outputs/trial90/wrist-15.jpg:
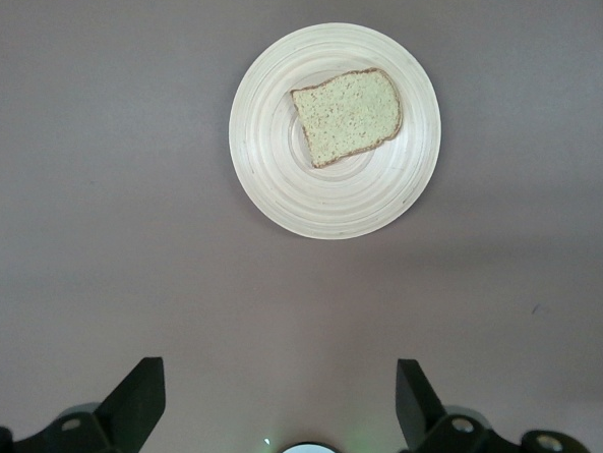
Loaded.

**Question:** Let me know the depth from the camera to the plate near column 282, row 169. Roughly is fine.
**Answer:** 60 centimeters

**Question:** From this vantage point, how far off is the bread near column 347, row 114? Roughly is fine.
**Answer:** 57 centimeters

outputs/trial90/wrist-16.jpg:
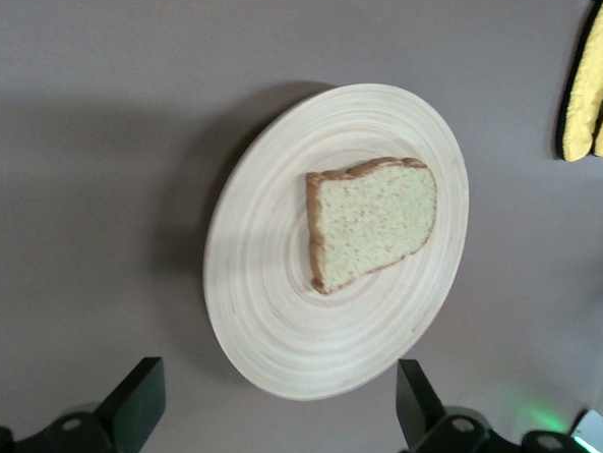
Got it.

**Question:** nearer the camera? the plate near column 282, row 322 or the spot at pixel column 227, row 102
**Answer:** the spot at pixel column 227, row 102

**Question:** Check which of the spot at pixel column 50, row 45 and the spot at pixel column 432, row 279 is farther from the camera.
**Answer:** the spot at pixel column 432, row 279

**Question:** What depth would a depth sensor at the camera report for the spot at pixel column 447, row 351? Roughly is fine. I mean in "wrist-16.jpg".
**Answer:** 58 centimeters

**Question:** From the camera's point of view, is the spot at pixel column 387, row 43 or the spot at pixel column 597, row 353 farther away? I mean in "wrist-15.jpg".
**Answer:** the spot at pixel column 597, row 353

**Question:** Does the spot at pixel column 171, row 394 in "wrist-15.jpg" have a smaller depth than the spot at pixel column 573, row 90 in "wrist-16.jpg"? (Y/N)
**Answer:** N

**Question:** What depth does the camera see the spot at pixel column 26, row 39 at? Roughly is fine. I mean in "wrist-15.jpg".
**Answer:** 60 centimeters

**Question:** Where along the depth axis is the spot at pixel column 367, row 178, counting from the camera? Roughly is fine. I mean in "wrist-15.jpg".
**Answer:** 60 centimeters

